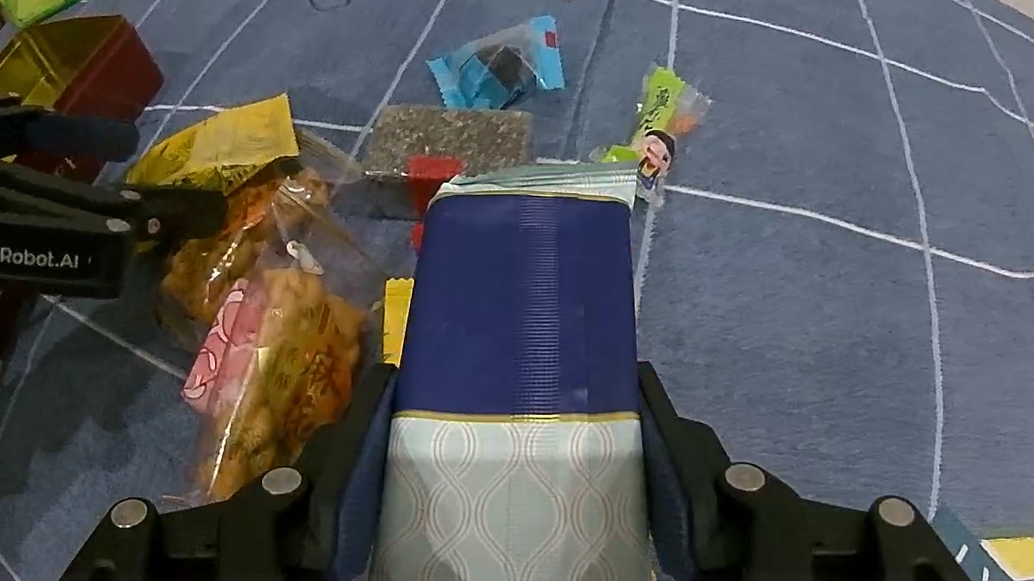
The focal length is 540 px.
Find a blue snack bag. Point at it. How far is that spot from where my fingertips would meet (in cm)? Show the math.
Where the fingertips would meet: at (516, 385), depth ~ 12.9 cm
Blue snack bag: at (492, 72), depth ~ 21.2 cm
Ahead = object depth - fingertip depth = 21.2 - 12.9 = 8.3 cm
Right of the fingertips ~ -0.9 cm
Down from the fingertips ~ -10.4 cm
Total distance = sqrt(ahead**2 + right**2 + down**2) = sqrt(8.3**2 + (-0.9)**2 + (-10.4)**2) = 13.3 cm
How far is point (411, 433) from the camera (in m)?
0.098
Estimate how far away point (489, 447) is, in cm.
9.6
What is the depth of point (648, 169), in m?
0.189
